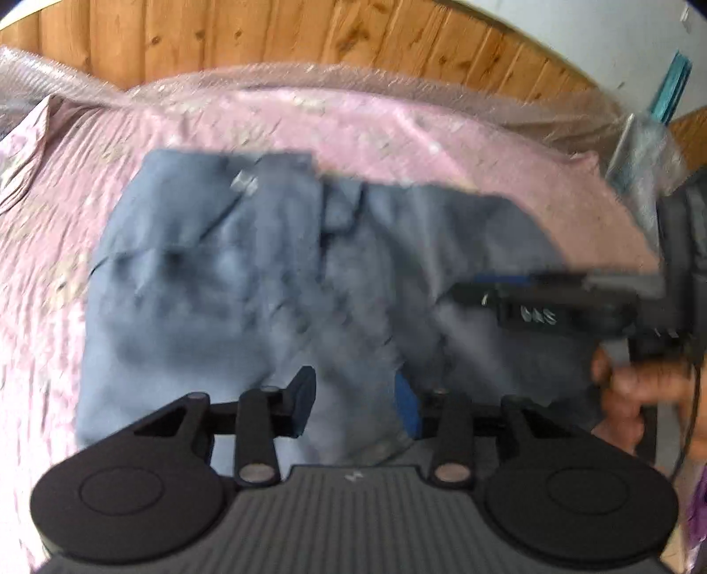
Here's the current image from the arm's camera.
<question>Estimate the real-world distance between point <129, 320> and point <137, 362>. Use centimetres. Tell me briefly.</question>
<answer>The distance of point <129, 320> from point <137, 362> is about 2.8 cm.</answer>
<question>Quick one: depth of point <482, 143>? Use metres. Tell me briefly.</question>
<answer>The range from the camera to point <482, 143> is 0.456 m.</answer>
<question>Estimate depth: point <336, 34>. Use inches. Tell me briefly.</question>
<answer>From the viewpoint of this photo, point <336, 34> is 14.5 in away.</answer>
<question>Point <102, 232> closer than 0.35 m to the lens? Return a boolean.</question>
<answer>true</answer>
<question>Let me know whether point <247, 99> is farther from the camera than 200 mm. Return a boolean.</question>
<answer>true</answer>
